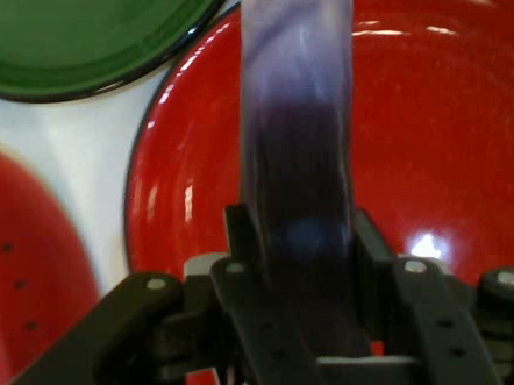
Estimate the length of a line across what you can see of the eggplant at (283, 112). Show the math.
True size ≈ 2.5 cm
Edges: (241, 114), (351, 109)
Apparent size = √((351 - 241)² + (114 - 109)²) = 110 px
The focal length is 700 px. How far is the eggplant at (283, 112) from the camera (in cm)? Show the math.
Distance = focal length · true size / apparent size = 700 · 2.5 / 110 = 15.9 cm
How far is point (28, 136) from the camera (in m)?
0.395
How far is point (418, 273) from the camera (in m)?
0.131
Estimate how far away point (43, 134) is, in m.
0.393
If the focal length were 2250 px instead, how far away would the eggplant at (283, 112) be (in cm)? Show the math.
Distance = focal length · true size / apparent size = 2250 · 2.5 / 110 = 51.1 cm
